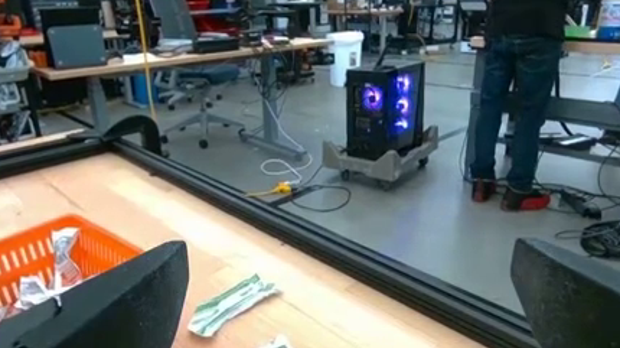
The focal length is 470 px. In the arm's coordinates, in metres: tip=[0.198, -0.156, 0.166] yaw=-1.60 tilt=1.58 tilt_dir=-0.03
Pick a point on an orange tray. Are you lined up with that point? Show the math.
Orange tray: pixel (28, 269)
Where the gripper would land if lowered vertically: below the picture
Gap right in the picture: about -0.246 m
Gap up in the picture: about 0.238 m
Picture right, in the arm's axes = (cos(yaw), sin(yaw)) = (cos(-1.60), sin(-1.60)) = (-0.029, -1.000)
Picture up, in the arm's axes = (-sin(yaw), cos(yaw)) = (1.000, -0.029)
Move = gap right * picture right + gap up * picture up = -0.246 * (-0.029, -1.000) + 0.238 * (1.000, -0.029) = (0.245, 0.239) m
Target = tip + move = (0.198, -0.156) + (0.245, 0.239) = (0.443, 0.083) m
Distance to move = sqrt(0.245^2 + 0.239^2) = 0.342 m
Lined up (within 0.02 m)? 0.342 >= 0.02, so no
